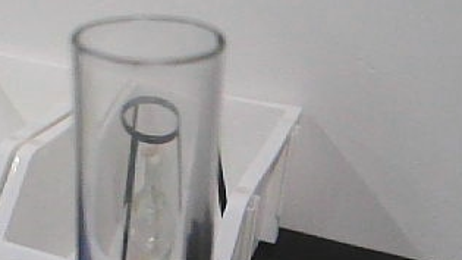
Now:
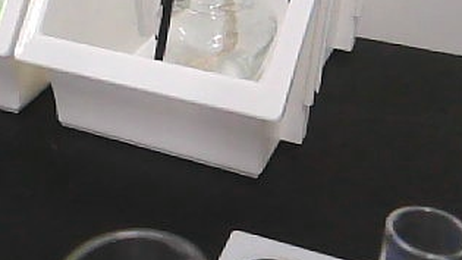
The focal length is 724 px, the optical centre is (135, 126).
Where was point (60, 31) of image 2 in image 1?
[21, 238]
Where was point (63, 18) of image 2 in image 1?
[25, 226]
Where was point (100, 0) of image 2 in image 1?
[56, 203]
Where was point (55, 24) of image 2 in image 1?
[17, 231]
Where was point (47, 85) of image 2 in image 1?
out of view
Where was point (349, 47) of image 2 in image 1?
[273, 240]
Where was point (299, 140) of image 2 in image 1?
out of view
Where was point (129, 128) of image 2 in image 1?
out of view
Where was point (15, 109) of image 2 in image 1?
out of view
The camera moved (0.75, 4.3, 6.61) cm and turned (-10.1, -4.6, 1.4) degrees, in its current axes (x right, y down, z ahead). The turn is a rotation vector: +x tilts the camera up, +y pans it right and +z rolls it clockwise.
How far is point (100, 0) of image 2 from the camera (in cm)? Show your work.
Same point in image 1: (56, 203)
Lens distortion: small
With the camera's turn undone = (56, 203) rotated by (10.1, 4.6, -1.4) degrees = (115, 76)
Shift in y = 76 - 0 = 76 px
Pixels from centre = 76 - 126 = -50 px
Depth = (focal length * move down - pixels from centre * move ahead) / shift = (724 * 4.3 - (-50) * 6.61) / 76 = (3113.2 - (-330.5)) / 76 = 3443.7 / 76 = 45.3 cm
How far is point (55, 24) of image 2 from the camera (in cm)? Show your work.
Same point in image 1: (17, 231)
Lens distortion: small
With the camera's turn undone = (17, 231) rotated by (10.1, 4.6, -1.4) degrees = (78, 104)
Shift in y = 104 - 24 = 80 px
Pixels from centre = 104 - 126 = -22 px
Depth = (focal length * move down - pixels from centre * move ahead) / shift = (724 * 4.3 - (-22) * 6.61) / 80 = (3113.2 - (-145.42)) / 80 = 3258.62 / 80 = 40.7 cm
